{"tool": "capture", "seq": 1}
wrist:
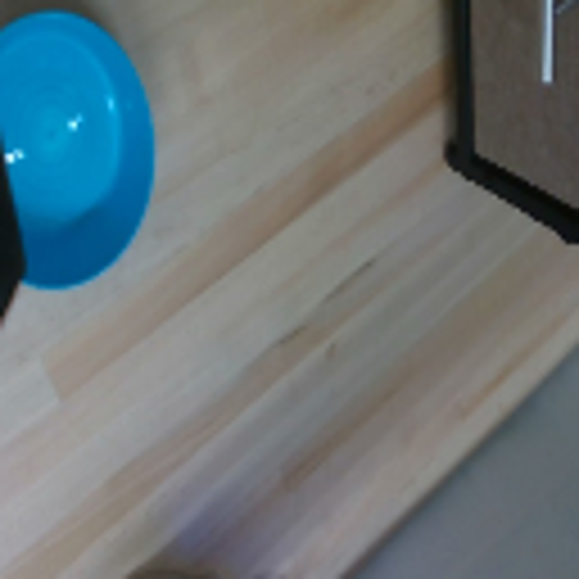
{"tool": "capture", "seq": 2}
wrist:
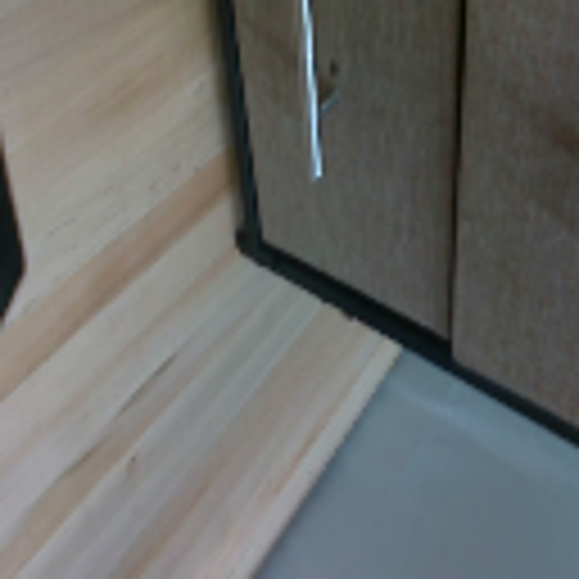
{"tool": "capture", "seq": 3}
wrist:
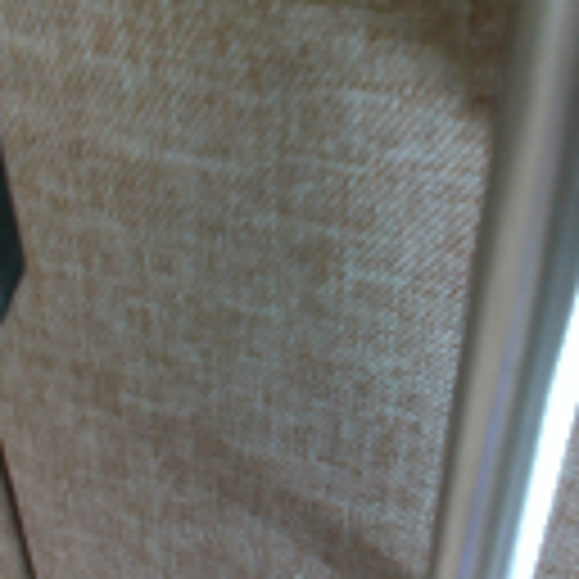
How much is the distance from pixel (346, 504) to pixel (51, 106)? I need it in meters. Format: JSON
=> {"value_m": 0.078}
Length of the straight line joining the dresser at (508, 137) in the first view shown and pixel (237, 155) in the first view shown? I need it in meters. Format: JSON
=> {"value_m": 0.233}
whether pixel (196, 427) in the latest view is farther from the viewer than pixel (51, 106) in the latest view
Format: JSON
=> {"value": true}
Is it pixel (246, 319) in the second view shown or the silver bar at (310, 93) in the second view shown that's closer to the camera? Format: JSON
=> {"value": "silver bar at (310, 93) in the second view shown"}
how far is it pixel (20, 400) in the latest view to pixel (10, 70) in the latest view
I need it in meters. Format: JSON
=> {"value_m": 0.057}
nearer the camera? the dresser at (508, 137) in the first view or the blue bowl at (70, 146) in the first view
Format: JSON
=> {"value": "blue bowl"}
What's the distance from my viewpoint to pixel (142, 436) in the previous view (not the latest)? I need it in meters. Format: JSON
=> {"value_m": 0.522}
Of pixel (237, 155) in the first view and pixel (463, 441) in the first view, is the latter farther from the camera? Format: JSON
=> {"value": true}
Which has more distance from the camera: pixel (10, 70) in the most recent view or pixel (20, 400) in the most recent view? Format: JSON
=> {"value": "pixel (20, 400) in the most recent view"}
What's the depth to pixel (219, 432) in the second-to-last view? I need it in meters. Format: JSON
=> {"value_m": 0.602}
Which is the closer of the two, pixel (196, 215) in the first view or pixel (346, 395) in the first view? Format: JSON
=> {"value": "pixel (196, 215) in the first view"}
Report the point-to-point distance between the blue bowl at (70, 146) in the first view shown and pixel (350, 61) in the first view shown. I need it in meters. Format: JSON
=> {"value_m": 0.232}
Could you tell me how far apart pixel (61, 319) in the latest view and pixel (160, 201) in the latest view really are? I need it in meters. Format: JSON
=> {"value_m": 0.033}
